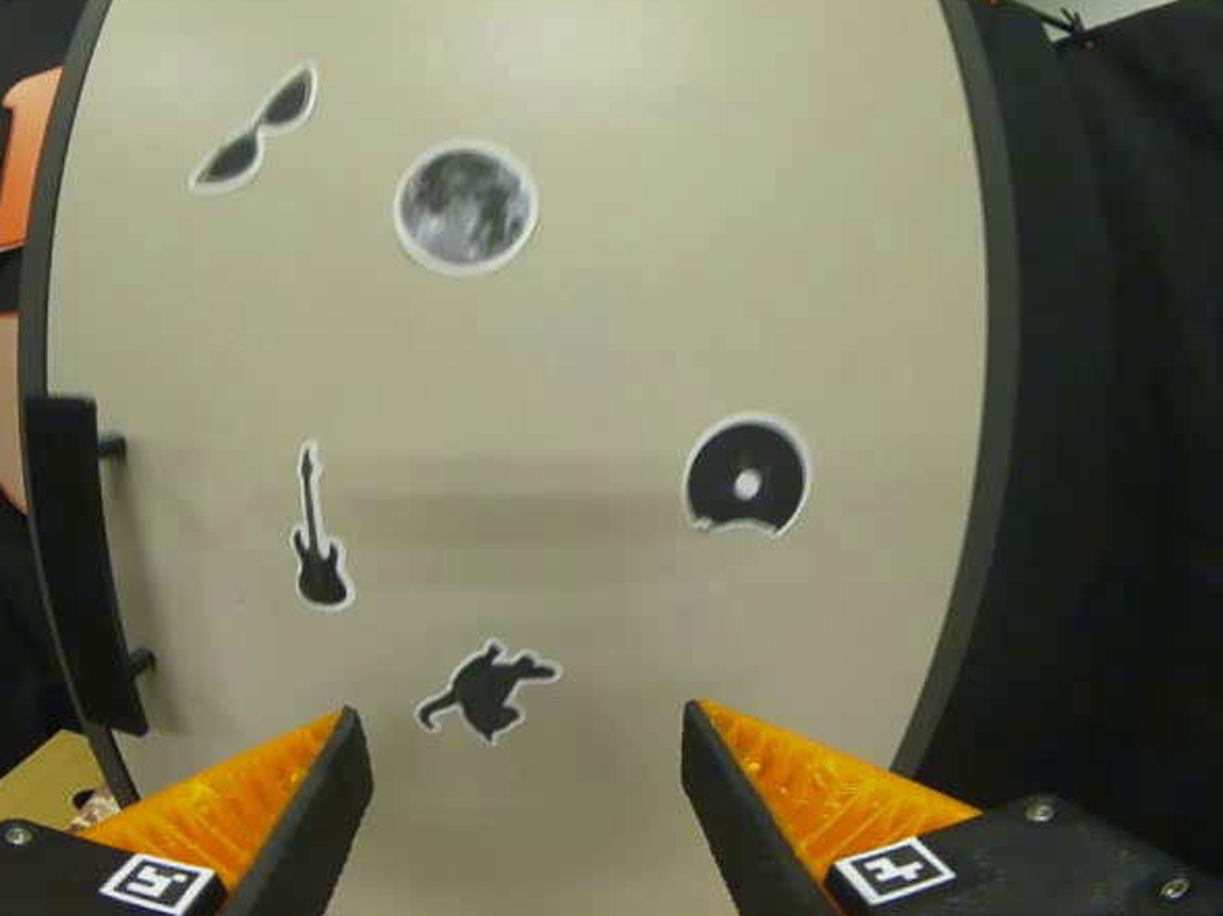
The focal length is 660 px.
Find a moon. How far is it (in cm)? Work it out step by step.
Position in the image: (465, 208)
Edge pixels: (395, 223), (537, 195)
Apparent size = √((537 - 395)² + (223 - 195)²) = 145 px
Actual size ≈ 5.1 cm
Distance from the camera = focal length × actual size / apparent size = 660 × 5.1 / 145 = 23.2 cm
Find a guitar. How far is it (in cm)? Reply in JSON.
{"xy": [314, 535], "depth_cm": 23.1}
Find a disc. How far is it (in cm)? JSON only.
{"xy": [745, 477], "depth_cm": 22.8}
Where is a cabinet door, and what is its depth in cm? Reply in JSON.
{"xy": [531, 401], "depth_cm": 22.5}
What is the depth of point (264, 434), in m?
0.23
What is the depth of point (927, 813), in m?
0.08
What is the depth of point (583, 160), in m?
0.22
